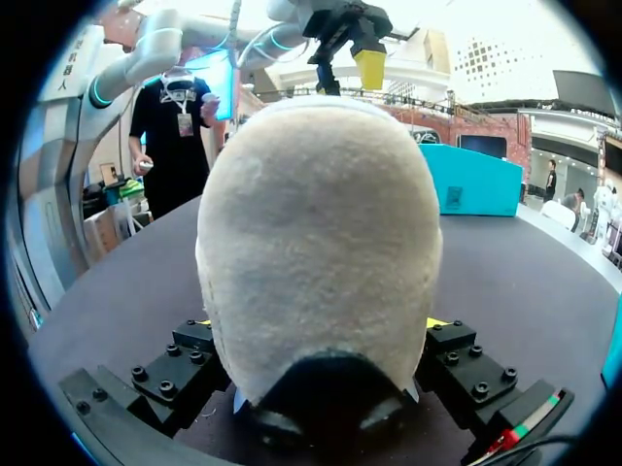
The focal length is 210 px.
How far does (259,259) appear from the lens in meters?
0.05

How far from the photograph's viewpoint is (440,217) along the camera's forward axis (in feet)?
1.14

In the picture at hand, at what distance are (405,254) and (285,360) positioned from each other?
0.04m

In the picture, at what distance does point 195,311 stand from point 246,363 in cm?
12.6

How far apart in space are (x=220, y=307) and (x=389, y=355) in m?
0.05

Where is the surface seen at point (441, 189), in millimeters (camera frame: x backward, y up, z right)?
(-346, 96, 228)

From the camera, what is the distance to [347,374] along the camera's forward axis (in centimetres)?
4.4

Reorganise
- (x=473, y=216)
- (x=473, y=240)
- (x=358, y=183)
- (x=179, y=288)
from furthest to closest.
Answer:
(x=473, y=216) → (x=473, y=240) → (x=179, y=288) → (x=358, y=183)

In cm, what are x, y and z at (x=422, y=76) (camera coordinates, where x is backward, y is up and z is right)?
(-350.2, 411.6, 245.4)

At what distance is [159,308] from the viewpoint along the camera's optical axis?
5.25 inches

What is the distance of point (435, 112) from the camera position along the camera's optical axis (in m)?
4.14

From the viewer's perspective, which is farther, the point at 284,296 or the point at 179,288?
the point at 179,288

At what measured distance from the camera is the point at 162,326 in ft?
0.38

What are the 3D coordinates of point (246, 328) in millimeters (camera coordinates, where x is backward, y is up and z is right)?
(-48, -24, -21)

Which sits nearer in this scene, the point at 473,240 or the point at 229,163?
the point at 229,163

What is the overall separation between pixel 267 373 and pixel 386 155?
0.07 meters

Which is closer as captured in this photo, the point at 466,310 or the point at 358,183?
the point at 358,183

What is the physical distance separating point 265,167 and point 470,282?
8.39 inches

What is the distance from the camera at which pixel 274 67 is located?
2.78 meters

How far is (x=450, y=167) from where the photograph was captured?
32.2 centimetres

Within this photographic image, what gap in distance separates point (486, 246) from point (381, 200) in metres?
0.30

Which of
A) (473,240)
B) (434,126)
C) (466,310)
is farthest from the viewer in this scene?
(434,126)

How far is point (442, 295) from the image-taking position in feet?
0.51
